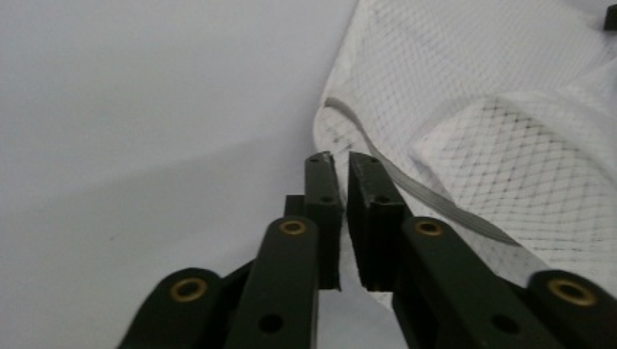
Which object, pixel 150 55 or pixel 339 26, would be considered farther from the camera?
pixel 339 26

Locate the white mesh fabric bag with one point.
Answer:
[496,131]

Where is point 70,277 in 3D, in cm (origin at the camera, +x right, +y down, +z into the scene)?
(-8.5, 3.7, 11.2)

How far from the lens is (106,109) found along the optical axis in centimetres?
14.0

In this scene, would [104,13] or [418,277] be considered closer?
[418,277]

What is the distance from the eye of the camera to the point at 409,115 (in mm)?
203

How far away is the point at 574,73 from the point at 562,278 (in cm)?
33.0

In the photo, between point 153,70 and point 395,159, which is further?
point 395,159

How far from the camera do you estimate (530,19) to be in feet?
1.020

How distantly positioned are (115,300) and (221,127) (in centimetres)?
8.4

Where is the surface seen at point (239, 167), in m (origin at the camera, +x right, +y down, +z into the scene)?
(-0.033, -0.003, 0.148)

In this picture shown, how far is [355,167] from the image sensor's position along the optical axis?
98 mm

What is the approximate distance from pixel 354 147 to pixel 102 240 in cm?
12.3

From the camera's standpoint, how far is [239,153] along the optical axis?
0.151 m

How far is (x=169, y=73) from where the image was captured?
158 mm

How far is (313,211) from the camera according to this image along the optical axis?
0.264 ft

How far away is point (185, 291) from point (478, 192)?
0.602 ft

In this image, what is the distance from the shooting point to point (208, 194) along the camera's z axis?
0.139 meters
